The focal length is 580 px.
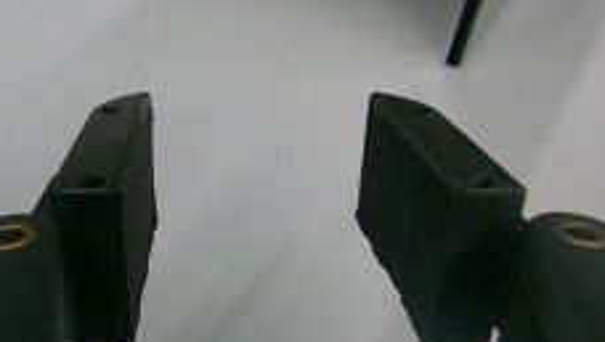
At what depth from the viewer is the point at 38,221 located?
7.5 cm

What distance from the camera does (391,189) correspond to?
101mm

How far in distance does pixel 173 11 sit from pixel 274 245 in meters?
0.093

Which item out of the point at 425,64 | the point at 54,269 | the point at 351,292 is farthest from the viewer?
the point at 425,64

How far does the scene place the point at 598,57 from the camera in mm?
243

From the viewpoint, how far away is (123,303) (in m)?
0.082

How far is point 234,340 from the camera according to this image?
0.145 m

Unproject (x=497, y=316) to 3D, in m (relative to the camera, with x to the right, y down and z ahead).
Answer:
(0.027, 0.020, 0.084)

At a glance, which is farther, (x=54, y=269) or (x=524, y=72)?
(x=524, y=72)

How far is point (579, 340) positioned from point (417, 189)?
0.111ft

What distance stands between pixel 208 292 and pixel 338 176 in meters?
0.056

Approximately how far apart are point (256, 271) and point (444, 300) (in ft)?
0.255

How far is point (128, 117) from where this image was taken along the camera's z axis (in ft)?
0.319

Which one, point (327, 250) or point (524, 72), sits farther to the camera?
point (524, 72)

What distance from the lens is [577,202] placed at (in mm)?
199

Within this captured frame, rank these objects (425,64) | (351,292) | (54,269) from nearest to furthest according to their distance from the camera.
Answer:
(54,269)
(351,292)
(425,64)

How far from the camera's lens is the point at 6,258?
6.7 centimetres

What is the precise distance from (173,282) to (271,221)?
0.110 ft

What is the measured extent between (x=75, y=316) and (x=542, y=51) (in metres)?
0.212

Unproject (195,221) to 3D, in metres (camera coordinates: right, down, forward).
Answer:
(-0.030, 0.014, 0.159)

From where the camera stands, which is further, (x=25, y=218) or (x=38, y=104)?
(x=38, y=104)

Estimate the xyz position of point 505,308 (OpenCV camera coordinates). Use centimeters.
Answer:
(2.7, 1.9, 8.2)

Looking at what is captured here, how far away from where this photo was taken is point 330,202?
17.4 centimetres
